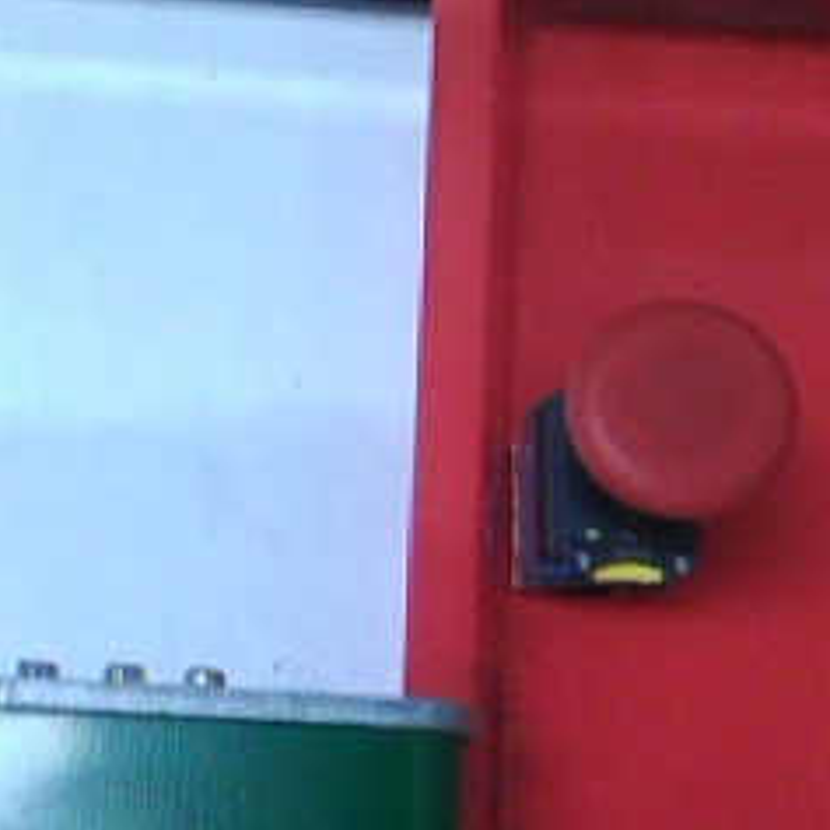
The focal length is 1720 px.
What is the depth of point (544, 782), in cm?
34.3
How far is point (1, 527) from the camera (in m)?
0.356
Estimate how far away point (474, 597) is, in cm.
32.3
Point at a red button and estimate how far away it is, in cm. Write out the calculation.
Pixel: (681, 393)
Endpoints: (569, 411), (796, 411)
Apparent span = 796 − 569 = 227 px
True span ≈ 3.7 cm
Depth = focal length × true span ÷ apparent span = 1720 × 3.7 ÷ 227 = 28.0 cm
